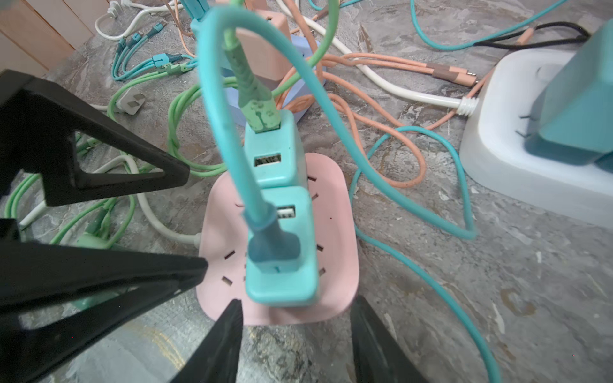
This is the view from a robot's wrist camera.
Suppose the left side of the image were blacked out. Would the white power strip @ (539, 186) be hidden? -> no
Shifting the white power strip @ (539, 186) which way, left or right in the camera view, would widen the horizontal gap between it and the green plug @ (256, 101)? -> right
